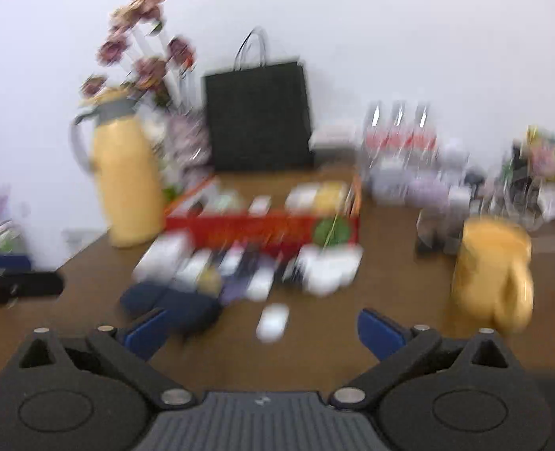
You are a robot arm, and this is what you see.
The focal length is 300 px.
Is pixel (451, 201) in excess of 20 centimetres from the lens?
yes
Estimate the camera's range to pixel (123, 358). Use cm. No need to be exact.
About 7 centimetres.
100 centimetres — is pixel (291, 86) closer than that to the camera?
yes
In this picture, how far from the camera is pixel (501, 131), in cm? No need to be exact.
That's 59 centimetres.
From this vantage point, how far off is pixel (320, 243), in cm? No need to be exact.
Maybe 43 centimetres.
